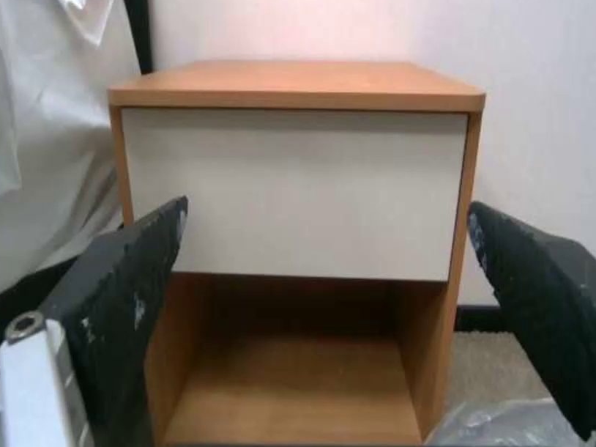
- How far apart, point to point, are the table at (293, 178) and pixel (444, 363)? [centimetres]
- 25.9 cm.
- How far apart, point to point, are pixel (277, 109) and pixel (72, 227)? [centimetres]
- 25.0 cm.
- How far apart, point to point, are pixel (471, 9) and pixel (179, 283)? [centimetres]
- 60.5 cm.
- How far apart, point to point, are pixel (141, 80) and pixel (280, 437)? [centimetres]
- 40.6 cm.
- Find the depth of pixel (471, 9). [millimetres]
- 608 mm.
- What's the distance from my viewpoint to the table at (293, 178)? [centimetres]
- 37.9 cm.
